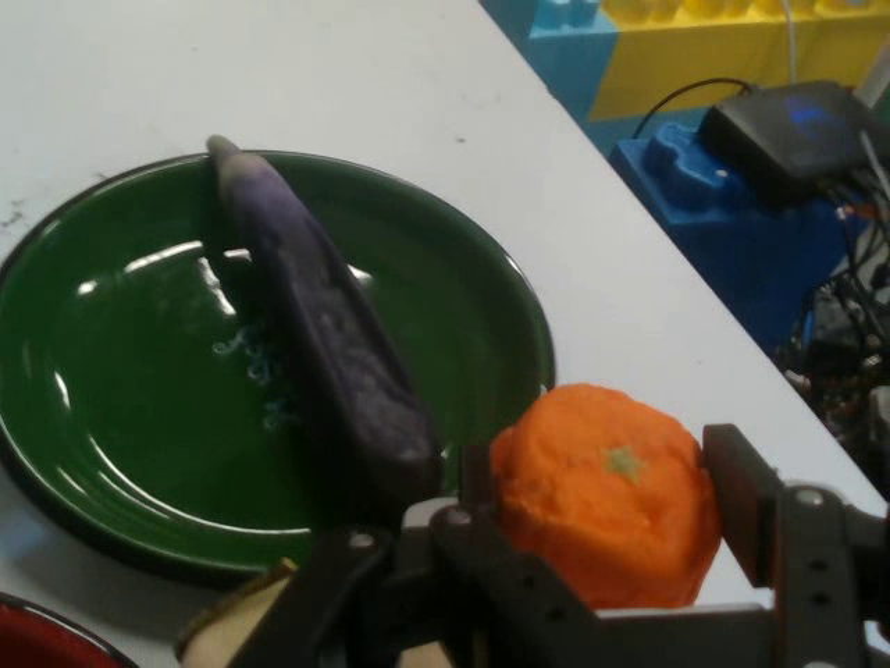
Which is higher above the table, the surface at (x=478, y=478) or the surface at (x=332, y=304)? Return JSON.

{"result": "surface at (x=478, y=478)"}

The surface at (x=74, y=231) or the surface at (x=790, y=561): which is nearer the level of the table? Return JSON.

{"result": "surface at (x=74, y=231)"}

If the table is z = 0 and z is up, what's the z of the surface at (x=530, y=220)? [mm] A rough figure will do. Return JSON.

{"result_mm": 0}

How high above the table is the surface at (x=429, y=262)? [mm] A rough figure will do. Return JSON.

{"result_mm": 15}

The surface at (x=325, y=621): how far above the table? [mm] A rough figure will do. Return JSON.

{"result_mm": 180}

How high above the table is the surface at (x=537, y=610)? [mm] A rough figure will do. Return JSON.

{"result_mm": 194}

